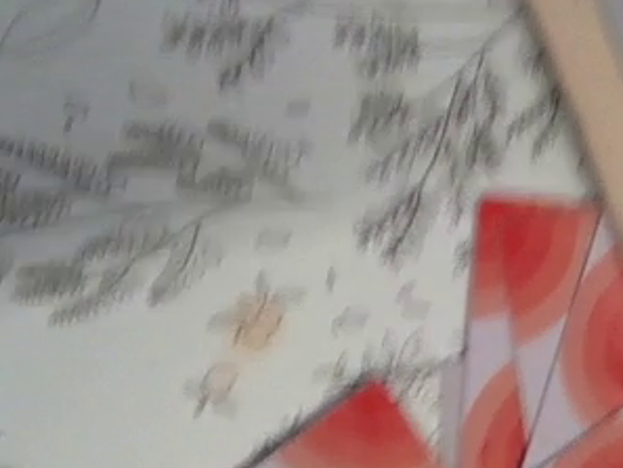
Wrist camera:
In this picture, how far from the camera is the point at (235, 84)? Answer in metres. Reply in plain English. Answer: From the look of it, the point at (235, 84) is 0.189 m from the camera.
Please determine how far apart the point at (575, 305) and the point at (235, 84) are. Answer in metres. Reply in plain English. Answer: The point at (235, 84) lies at a distance from the point at (575, 305) of about 0.089 m.
Distance from the point at (412, 301) to the point at (238, 192)? Answer in metres. Reply in plain English. Answer: The distance of the point at (238, 192) from the point at (412, 301) is about 0.043 m.
